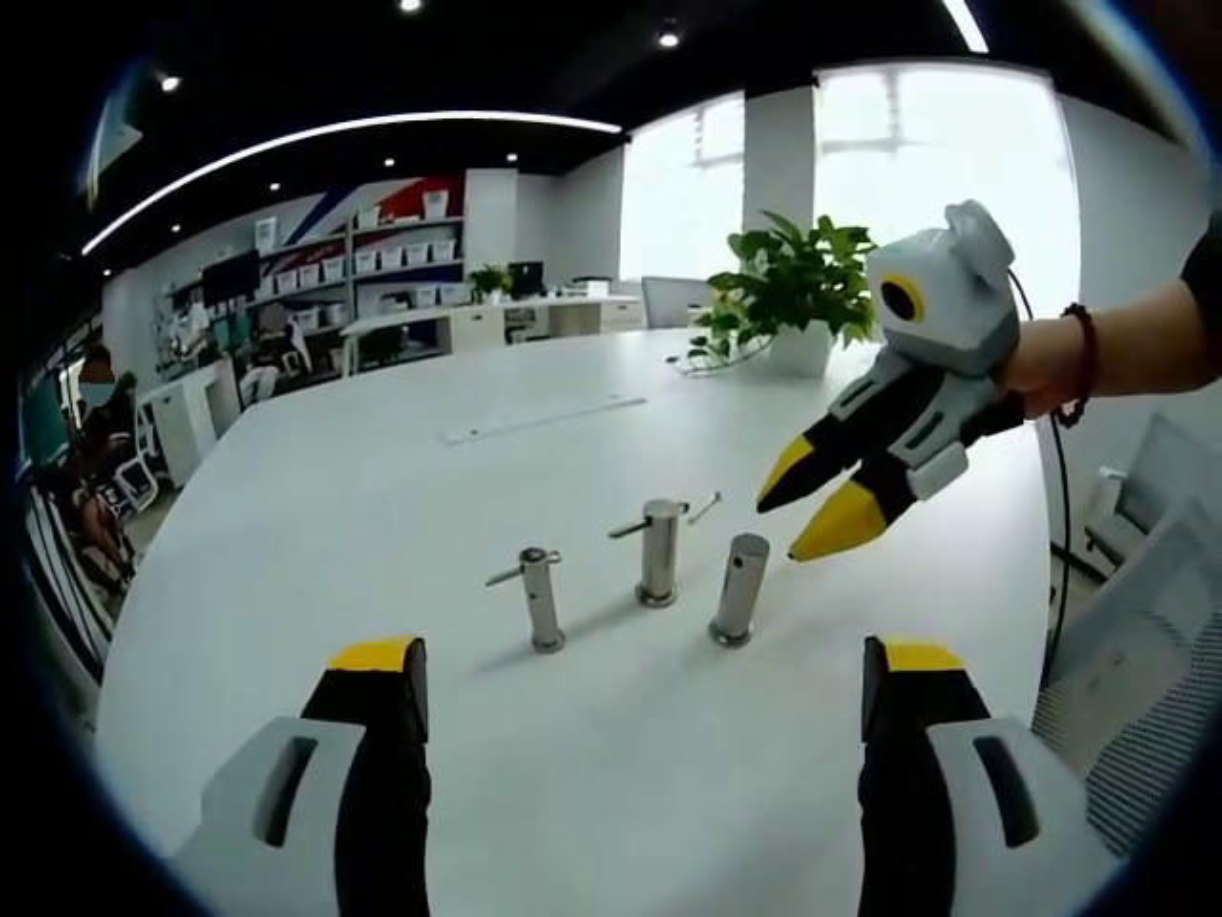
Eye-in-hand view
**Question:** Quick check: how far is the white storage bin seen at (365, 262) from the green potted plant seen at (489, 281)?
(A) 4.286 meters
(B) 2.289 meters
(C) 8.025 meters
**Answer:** (B)

